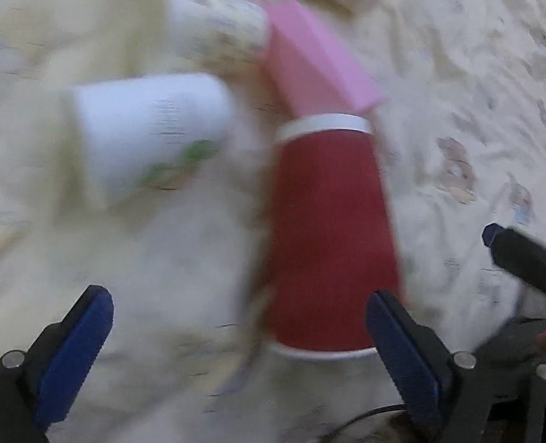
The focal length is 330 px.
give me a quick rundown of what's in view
A gripper's dark fingers reach in from the bottom and right edges over a pale cloth with a faint printed pattern. A few objects lie on the cloth, including a red one with white ends, a pink one and some white ones. The picture is somewhat blurry.
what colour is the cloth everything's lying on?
It's an off-white or cream colour with a faint print.
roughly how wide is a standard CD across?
A standard CD is 12 cm across.
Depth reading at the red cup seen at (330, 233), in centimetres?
The depth is 17.8 cm.
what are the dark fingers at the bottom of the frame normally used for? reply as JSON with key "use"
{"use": "gripping and picking up objects"}
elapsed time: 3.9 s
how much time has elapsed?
3.9 s
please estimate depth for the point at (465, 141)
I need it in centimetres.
I'd estimate 32.0 cm.
